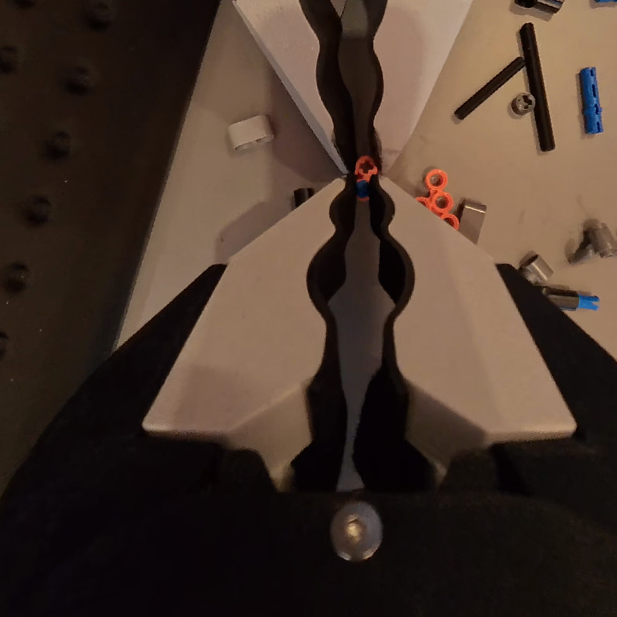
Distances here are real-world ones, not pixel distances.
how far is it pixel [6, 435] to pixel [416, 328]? 14.1 centimetres
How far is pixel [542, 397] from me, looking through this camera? 6.8 centimetres
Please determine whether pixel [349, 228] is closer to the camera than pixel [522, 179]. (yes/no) Yes
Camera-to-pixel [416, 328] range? 8.0 centimetres
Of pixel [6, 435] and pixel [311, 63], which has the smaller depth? Pixel [311, 63]
